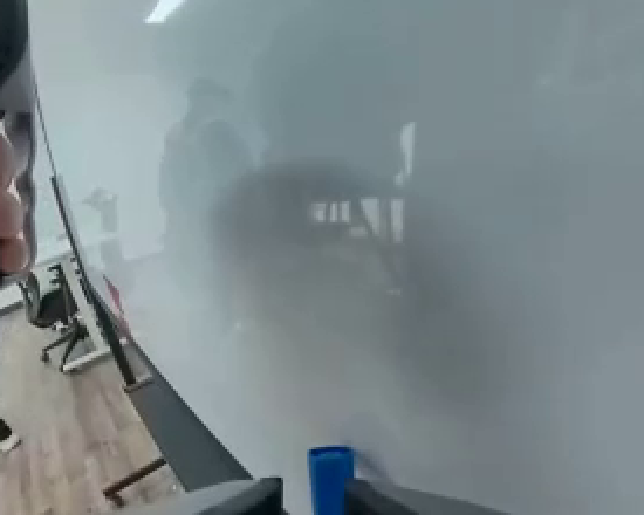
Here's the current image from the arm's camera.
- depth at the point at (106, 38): 23.0 cm.
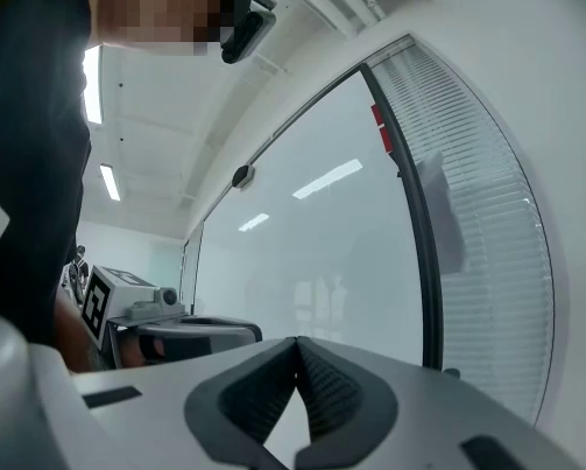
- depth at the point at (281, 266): 38.2 cm.
